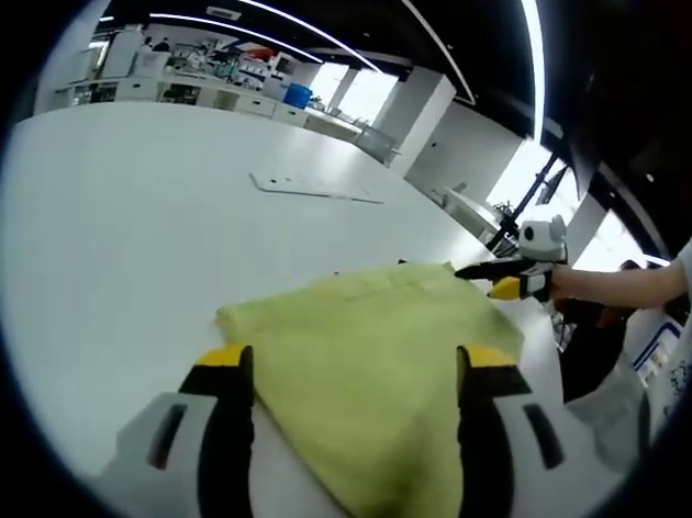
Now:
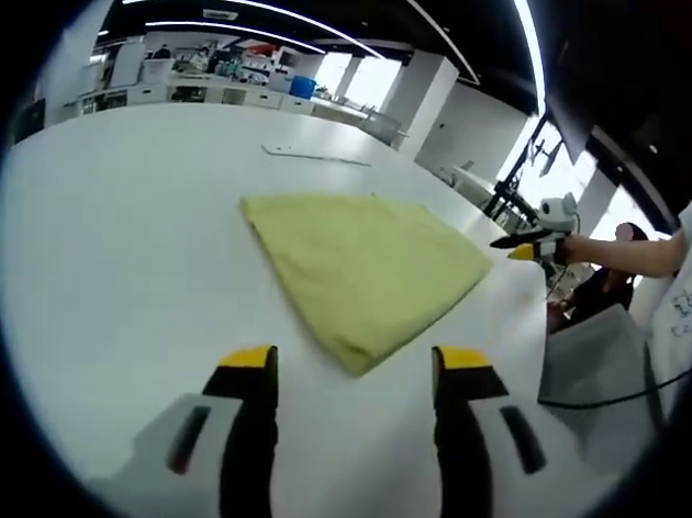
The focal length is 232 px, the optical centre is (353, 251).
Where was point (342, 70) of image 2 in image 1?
[337, 82]
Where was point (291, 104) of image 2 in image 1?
[284, 113]
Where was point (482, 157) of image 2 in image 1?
[474, 179]
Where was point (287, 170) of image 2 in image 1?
[284, 222]
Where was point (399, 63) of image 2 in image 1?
[396, 78]
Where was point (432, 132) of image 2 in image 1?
[424, 150]
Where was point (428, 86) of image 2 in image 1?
[425, 103]
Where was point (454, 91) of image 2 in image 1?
[449, 110]
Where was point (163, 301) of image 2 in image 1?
out of view
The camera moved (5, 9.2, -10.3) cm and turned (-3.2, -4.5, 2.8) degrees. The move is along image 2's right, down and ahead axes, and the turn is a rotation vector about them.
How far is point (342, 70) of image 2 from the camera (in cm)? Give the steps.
Same point in image 1: (337, 82)
Lens distortion: too large to triangulate
Estimated depth ≈ 543.3 cm
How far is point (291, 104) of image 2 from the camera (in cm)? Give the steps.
Same point in image 1: (284, 113)
Lens distortion: too large to triangulate
Estimated depth ≈ 203.1 cm
